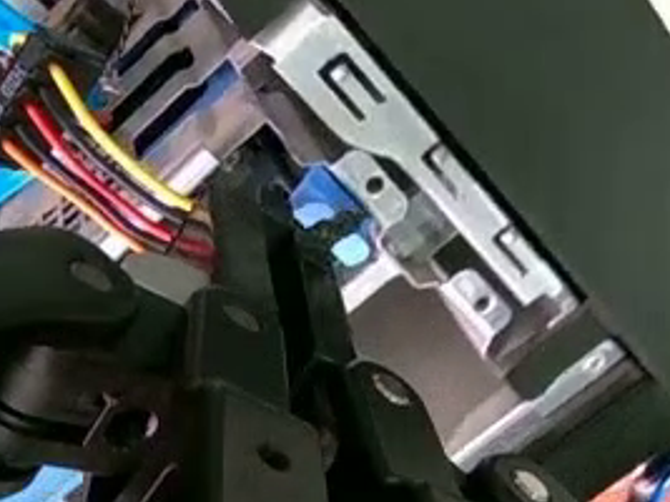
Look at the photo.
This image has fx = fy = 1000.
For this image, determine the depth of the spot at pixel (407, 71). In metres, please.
0.16m.

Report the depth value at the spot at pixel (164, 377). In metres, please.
0.11m.

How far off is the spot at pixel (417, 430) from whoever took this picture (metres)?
0.12m.

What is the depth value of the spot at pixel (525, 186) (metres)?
0.17m.

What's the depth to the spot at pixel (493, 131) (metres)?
0.17m.

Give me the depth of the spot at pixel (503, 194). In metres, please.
0.17m.

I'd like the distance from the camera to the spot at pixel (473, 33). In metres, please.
0.16m.

